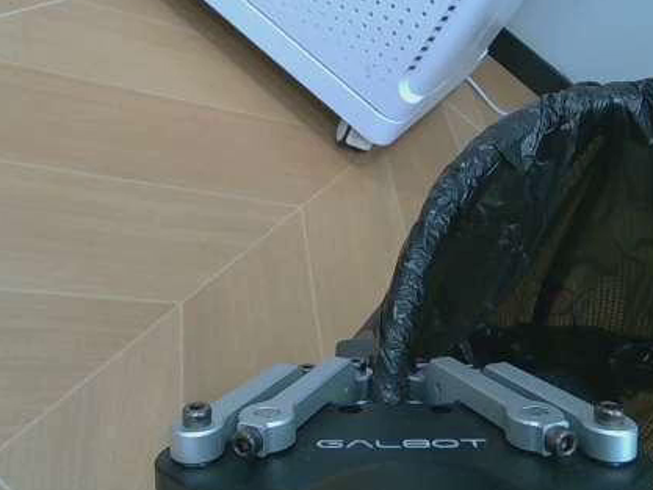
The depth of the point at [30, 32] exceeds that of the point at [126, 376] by 0.175 m.
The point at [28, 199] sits 0.592 m from the camera.
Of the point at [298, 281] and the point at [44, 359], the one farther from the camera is the point at [298, 281].
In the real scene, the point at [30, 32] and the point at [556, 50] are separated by 0.853 m, point to point.
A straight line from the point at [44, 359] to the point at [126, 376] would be 0.066 m long.
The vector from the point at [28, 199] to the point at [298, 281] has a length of 0.276 m.
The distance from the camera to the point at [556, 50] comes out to 1.079 m.
